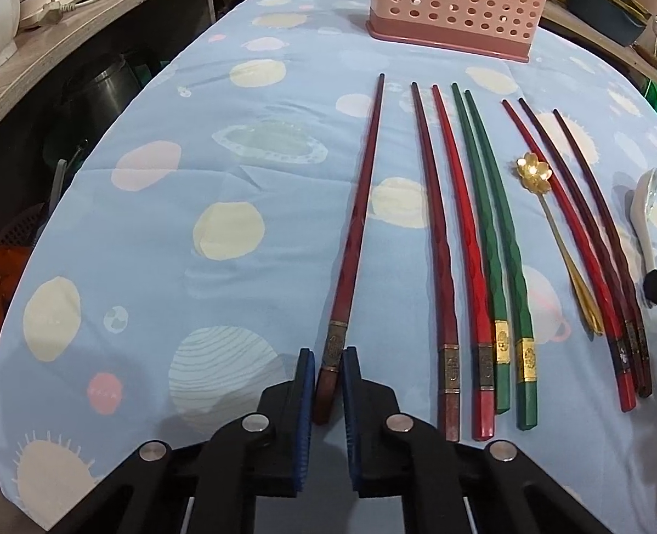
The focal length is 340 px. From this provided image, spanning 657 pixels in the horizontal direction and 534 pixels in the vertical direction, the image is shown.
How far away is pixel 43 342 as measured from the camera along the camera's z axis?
4.83 inches

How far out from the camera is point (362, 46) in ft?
0.863

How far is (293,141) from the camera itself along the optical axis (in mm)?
188

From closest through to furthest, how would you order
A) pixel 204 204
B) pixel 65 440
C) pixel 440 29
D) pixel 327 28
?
pixel 65 440, pixel 204 204, pixel 440 29, pixel 327 28

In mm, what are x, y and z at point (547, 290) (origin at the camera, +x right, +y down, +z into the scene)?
(111, 12, 144)

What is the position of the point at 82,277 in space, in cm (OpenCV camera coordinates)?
(-12.8, 0.5, 14.2)

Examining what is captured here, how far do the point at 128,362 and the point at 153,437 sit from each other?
0.035m

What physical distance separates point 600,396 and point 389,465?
129 mm

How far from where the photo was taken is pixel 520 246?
15.7 centimetres

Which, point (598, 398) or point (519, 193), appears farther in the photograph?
point (519, 193)

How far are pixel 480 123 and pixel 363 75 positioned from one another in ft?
0.315

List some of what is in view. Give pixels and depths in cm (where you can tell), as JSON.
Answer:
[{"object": "blue planet-print tablecloth", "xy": [216, 145], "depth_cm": 18.7}, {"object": "wooden counter", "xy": [69, 41]}]

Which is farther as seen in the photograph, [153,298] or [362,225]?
[362,225]

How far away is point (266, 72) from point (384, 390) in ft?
0.803

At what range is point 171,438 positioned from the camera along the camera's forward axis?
0.109 meters

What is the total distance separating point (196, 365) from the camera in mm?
124

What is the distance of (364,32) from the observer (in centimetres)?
28.4

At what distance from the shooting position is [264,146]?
18.6 cm
